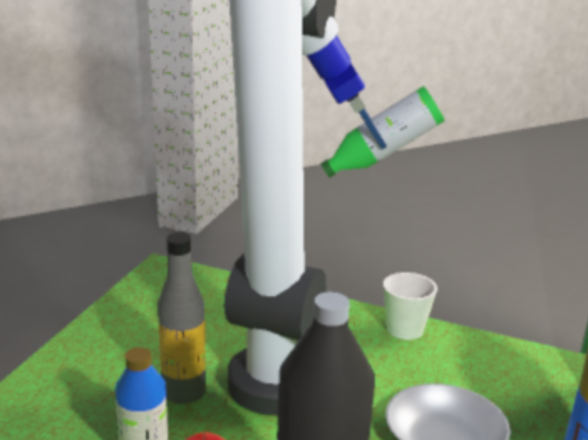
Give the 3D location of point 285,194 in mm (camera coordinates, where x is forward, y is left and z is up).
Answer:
(924, 10, 28)

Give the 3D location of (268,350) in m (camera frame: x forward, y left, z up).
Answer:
(1.040, 0.032, -0.165)

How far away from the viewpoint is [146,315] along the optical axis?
1259 mm

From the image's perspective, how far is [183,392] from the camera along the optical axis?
106.1cm

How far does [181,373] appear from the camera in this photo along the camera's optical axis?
104.8 centimetres

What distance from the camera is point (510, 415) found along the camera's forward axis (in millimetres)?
1082

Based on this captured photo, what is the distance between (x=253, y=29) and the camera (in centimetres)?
81.6

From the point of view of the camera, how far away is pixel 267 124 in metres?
0.871

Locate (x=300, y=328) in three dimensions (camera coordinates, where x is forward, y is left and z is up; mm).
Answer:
(995, -8, -131)

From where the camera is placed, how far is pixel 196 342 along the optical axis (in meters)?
1.037

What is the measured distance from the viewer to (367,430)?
0.761 metres

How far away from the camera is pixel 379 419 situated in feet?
3.486
